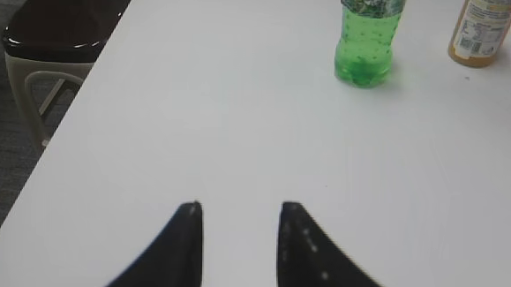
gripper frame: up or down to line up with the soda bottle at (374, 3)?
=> up
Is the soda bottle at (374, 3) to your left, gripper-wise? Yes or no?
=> no
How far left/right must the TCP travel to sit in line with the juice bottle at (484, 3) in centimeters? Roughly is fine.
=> 25 cm right
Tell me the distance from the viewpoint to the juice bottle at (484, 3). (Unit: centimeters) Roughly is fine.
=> 44 cm
